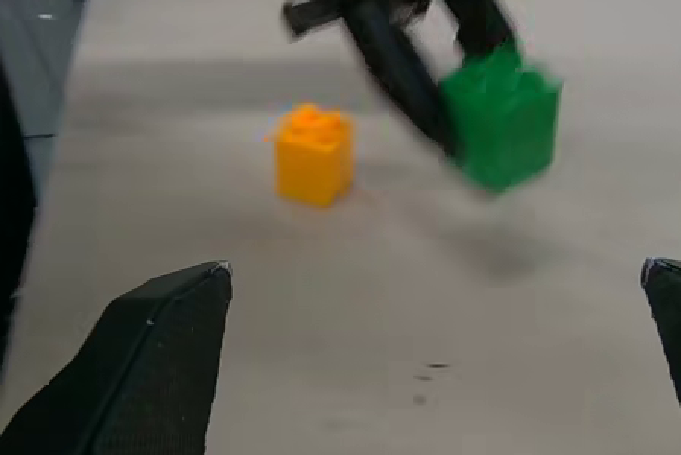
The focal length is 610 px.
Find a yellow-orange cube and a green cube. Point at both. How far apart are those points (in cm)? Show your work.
Yellow-orange cube: at (313, 142), depth ~ 27.3 cm
Green cube: at (502, 101), depth ~ 23.6 cm
Offset in the image plane ~ 7.9 cm
Depth offset = 27.3 - 23.6 = 3.7 cm
Distance = sqrt(offset in the image plane**2 + depth offset**2) = sqrt(7.9**2 + 3.7**2) = 8.7 cm
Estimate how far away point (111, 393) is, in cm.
6.1
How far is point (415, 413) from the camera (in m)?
0.21
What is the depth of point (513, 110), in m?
0.23
